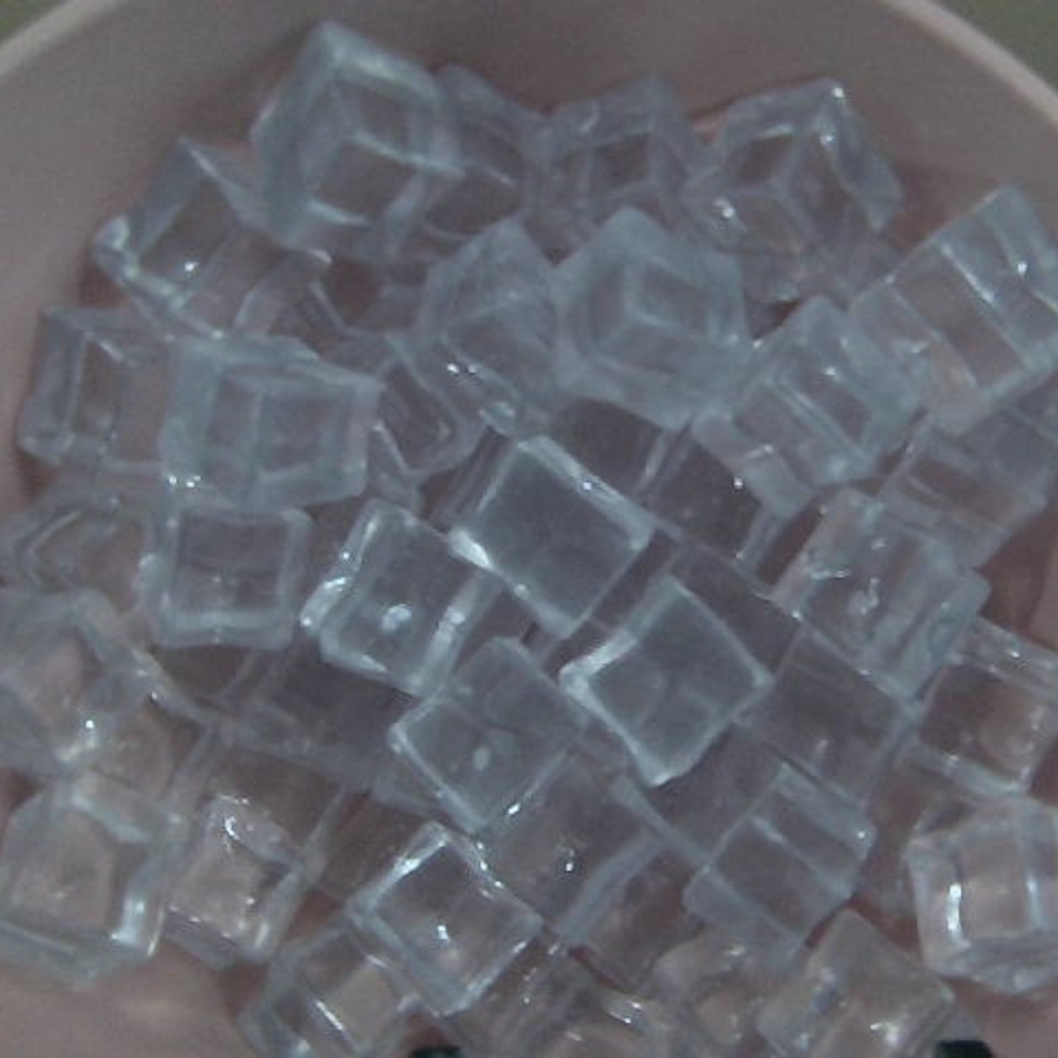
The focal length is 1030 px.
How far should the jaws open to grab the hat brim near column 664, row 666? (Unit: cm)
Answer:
hat brim not visible
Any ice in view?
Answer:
yes
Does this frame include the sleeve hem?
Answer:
no
